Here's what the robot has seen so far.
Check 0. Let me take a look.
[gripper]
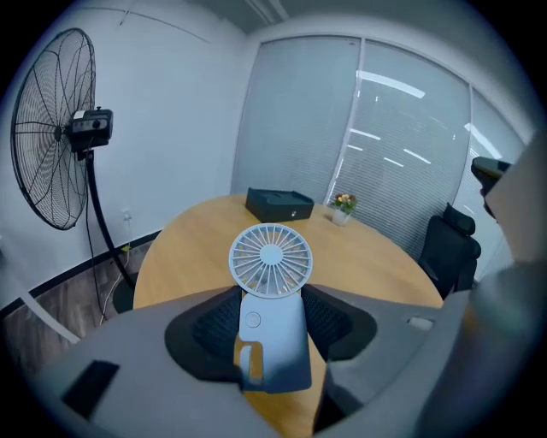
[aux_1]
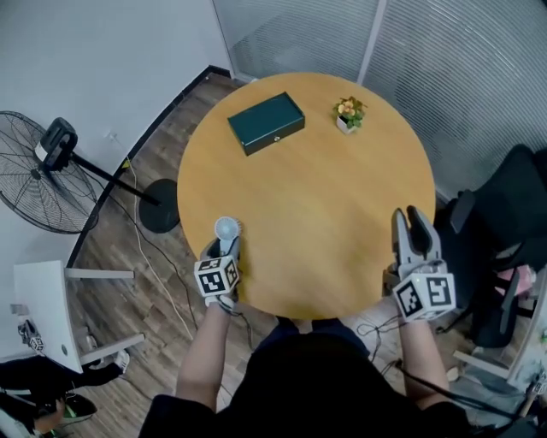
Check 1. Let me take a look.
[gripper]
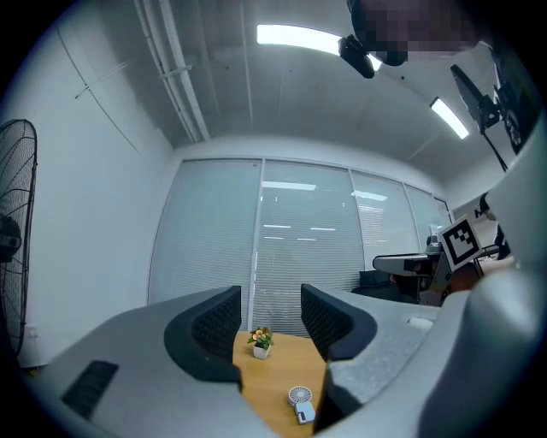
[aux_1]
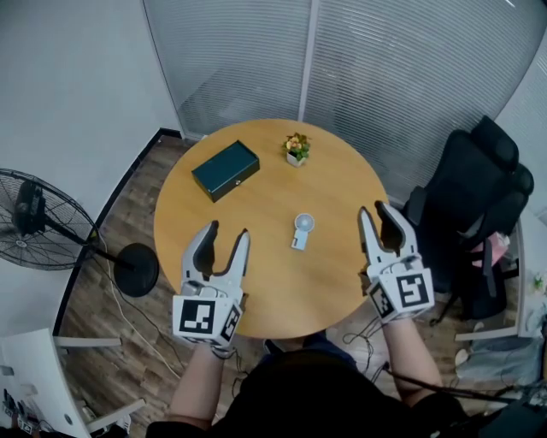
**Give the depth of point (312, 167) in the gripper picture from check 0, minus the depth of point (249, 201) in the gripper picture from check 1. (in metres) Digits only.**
-0.253

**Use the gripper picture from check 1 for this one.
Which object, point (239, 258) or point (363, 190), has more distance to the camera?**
point (363, 190)

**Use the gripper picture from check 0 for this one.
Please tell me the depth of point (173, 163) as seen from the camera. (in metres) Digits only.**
0.994

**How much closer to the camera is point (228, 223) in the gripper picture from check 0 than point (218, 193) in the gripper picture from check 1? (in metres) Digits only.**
0.964

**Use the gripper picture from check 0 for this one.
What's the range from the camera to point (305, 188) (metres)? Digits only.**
1.138

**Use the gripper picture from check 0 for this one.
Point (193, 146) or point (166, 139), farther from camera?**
point (193, 146)

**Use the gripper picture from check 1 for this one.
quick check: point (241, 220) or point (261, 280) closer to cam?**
point (261, 280)

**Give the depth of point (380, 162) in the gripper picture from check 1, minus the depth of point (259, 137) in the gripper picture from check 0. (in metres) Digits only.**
0.454

